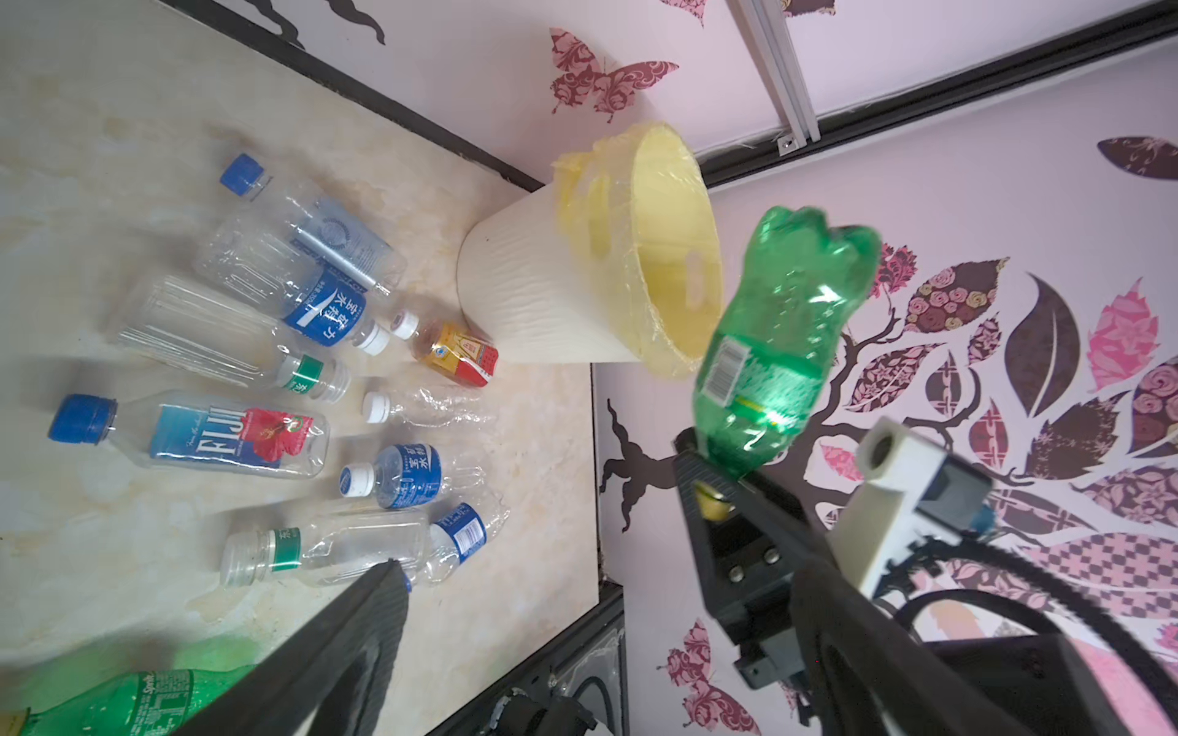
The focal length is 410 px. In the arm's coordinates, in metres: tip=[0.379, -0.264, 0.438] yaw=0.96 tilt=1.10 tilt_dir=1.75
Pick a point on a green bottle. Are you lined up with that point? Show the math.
Green bottle: pixel (812, 267)
Where the gripper would land if lowered vertically: (166, 489)
Offset right in the image ≈ 0.126 m
Offset up in the image ≈ 0.108 m
Image right, in the arm's axes = (cos(yaw), sin(yaw)) = (cos(0.96), sin(0.96)) = (0.574, 0.819)
Image up, in the arm's axes = (-sin(yaw), cos(yaw)) = (-0.819, 0.574)
Move = offset right * image right + offset up * image up = 0.126 * (0.574, 0.819) + 0.108 * (-0.819, 0.574) = (-0.016, 0.165) m
New position = tip + move = (0.379, -0.264) + (-0.016, 0.165) = (0.363, -0.099) m
Length of the move = sqrt((-0.016)^2 + 0.165^2) = 0.166 m
Lined up (within 0.02 m)? 0.166 >= 0.02, so no
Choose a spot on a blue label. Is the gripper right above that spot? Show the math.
Blue label: pixel (329, 313)
Where the gripper would land if lowered vertically: (166, 489)
Offset right in the image ≈ 0.074 m
Offset up in the image ≈ 0.146 m
Image right, in the arm's axes = (cos(yaw), sin(yaw)) = (cos(0.96), sin(0.96)) = (0.574, 0.819)
Image up, in the arm's axes = (-sin(yaw), cos(yaw)) = (-0.819, 0.574)
Move = offset right * image right + offset up * image up = 0.074 * (0.574, 0.819) + 0.146 * (-0.819, 0.574) = (-0.077, 0.144) m
New position = tip + move = (0.379, -0.264) + (-0.077, 0.144) = (0.302, -0.120) m
Length of the move = sqrt((-0.077)^2 + 0.144^2) = 0.163 m
Lined up (within 0.02 m)? 0.163 >= 0.02, so no
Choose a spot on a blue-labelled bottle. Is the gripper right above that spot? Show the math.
Blue-labelled bottle: pixel (173, 427)
Where the gripper would land if lowered vertically: (166, 489)
Offset right in the image ≈ -0.012 m
Offset up in the image ≈ 0.044 m
Image right, in the arm's axes = (cos(yaw), sin(yaw)) = (cos(0.96), sin(0.96)) = (0.574, 0.819)
Image up, in the arm's axes = (-sin(yaw), cos(yaw)) = (-0.819, 0.574)
Move = offset right * image right + offset up * image up = -0.012 * (0.574, 0.819) + 0.044 * (-0.819, 0.574) = (-0.043, 0.015) m
New position = tip + move = (0.379, -0.264) + (-0.043, 0.015) = (0.336, -0.249) m
Length of the move = sqrt((-0.043)^2 + 0.015^2) = 0.046 m
Lined up (within 0.02 m)? 0.046 >= 0.02, so no
